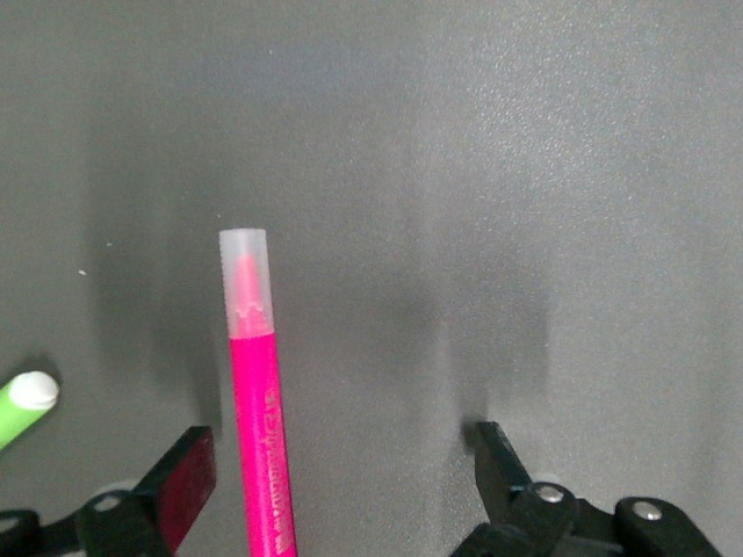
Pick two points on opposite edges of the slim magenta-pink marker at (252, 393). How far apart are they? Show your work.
True size ~ 1.4 cm
Edge pixels: (235, 395), (280, 391)
Size in the image = sqrt((280 - 235)**2 + (395 - 391)**2) = 45 px
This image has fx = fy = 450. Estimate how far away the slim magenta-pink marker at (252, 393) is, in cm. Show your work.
Distance from the camera = focal length * true size / size in the image = 450 * 1.4 / 45 = 14.0 cm
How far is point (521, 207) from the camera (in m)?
0.15
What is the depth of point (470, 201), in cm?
14.9
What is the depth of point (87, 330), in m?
0.16
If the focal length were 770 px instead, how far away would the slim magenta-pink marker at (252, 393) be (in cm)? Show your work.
Distance from the camera = focal length * true size / size in the image = 770 * 1.4 / 45 = 24.0 cm
